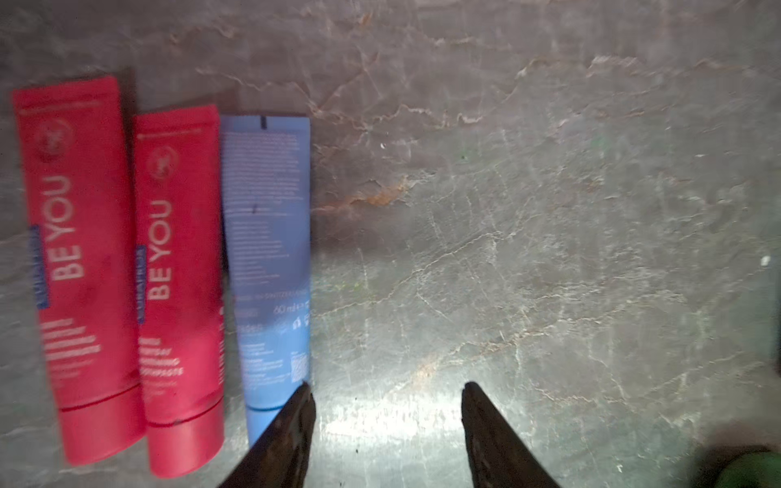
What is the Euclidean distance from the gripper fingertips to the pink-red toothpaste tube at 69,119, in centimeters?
About 17.3 cm.
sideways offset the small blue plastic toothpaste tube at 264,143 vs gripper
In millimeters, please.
Left 61 mm.
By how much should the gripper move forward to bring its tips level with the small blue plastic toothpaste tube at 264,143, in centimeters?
About 7.9 cm.
